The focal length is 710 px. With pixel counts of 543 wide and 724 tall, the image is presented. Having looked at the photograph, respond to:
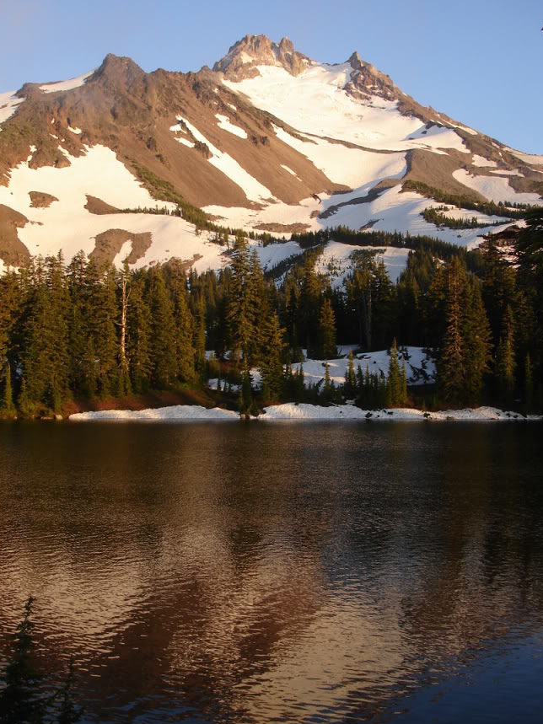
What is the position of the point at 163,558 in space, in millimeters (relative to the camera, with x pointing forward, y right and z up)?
(24874, -3744, -6842)

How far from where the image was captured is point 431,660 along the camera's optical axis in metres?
16.4

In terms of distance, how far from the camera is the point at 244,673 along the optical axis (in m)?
15.6

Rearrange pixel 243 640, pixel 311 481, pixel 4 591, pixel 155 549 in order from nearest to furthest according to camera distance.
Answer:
pixel 243 640
pixel 4 591
pixel 155 549
pixel 311 481

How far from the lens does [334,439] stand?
65014 millimetres

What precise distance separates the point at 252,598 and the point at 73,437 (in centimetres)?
4685

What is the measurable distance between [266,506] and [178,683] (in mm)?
19407

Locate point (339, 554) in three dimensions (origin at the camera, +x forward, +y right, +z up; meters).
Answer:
(25.79, 2.44, -6.92)

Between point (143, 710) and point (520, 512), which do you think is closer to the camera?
point (143, 710)

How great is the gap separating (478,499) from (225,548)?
15935mm

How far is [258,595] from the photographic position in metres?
20.9

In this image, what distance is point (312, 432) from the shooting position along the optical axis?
71685 mm

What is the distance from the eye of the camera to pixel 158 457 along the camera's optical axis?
2003 inches

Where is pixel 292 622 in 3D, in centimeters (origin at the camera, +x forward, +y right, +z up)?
(1864, 53, -677)

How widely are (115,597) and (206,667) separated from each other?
5.61 metres

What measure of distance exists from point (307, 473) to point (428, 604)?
80.0ft

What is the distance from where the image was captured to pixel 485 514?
32773mm

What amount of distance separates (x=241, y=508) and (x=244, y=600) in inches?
520

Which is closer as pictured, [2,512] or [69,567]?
[69,567]

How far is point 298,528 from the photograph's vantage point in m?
30.0

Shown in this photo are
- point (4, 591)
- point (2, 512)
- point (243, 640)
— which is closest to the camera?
point (243, 640)

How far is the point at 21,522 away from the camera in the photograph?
99.0 feet

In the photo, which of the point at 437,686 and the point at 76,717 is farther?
the point at 437,686
